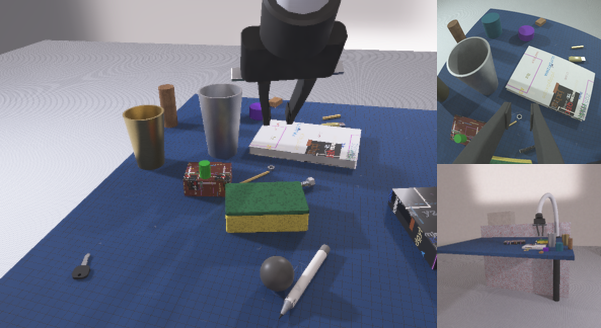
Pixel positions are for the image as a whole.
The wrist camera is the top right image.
How far away does the bolt sit from the point where this was shot?
(a) 4.8 inches (b) 8.1 inches
=> b
Is the tool tip closer to the book or the nut?
(a) the nut (b) the book
=> a
How big is the gap between the gripper tips and the box located at (466, 128)?
(a) 8.5 inches (b) 5.0 inches (c) 14.6 inches (d) 25.0 inches
=> b
Is the cup located at (470, 61) less than 12 inches from where the fingers end?
(a) Yes (b) No
=> a
vertical distance from gripper axis to the bolt (tool frame)?
(a) 3.8 inches down (b) 3.8 inches up
=> a
